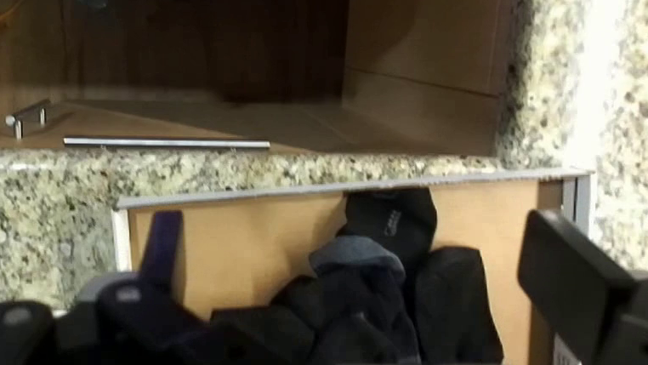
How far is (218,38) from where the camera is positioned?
132.8cm

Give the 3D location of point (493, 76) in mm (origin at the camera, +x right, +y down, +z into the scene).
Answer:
(161, -102, 630)

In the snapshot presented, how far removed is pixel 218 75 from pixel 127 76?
0.652ft

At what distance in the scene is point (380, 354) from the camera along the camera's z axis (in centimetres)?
54.2

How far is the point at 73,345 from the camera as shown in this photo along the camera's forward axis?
10.6 cm

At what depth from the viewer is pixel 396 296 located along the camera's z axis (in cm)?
55.1

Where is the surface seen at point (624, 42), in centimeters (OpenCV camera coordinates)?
(25.8, -12.2, 58.2)

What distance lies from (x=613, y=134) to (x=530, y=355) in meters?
0.219

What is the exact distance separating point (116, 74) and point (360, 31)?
0.531m

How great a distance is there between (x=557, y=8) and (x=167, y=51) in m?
0.934

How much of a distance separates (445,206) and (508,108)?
10.5 cm

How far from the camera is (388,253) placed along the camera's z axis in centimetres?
53.3

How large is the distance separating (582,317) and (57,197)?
459 millimetres

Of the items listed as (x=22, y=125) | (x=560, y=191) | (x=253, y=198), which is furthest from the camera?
(x=22, y=125)

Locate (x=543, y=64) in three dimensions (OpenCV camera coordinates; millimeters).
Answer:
(188, -103, 570)

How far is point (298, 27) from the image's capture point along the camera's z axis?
1.355 m

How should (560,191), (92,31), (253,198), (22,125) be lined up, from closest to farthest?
(253,198) → (560,191) → (22,125) → (92,31)

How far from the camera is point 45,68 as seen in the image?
1275 mm

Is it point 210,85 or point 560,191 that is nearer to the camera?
point 560,191

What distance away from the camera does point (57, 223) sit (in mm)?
511

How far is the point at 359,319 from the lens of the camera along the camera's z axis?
1.767 feet

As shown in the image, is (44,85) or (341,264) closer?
(341,264)

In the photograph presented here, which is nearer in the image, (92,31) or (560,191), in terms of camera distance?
(560,191)
